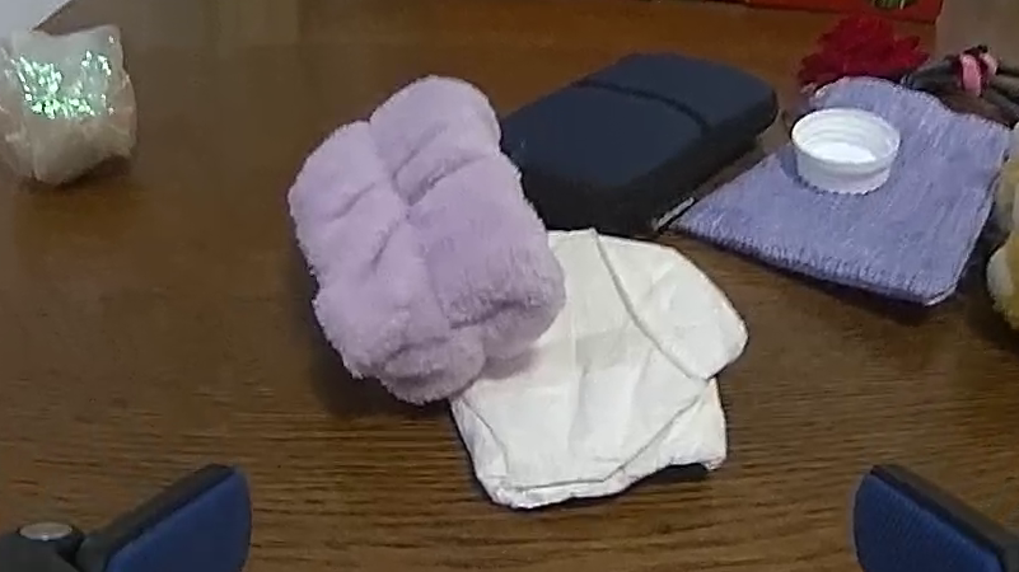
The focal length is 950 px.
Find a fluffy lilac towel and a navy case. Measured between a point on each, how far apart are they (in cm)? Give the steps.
Fluffy lilac towel: at (420, 238), depth ~ 21.6 cm
Navy case: at (611, 153), depth ~ 31.3 cm
Offset across the image ~ 5.7 cm
Depth offset = 31.3 - 21.6 = 9.7 cm
Straight-line distance = sqrt(offset across the image**2 + depth offset**2) = sqrt(5.7**2 + 9.7**2) = 11.3 cm
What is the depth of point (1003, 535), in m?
0.100
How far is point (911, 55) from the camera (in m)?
0.420
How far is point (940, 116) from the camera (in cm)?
37.5
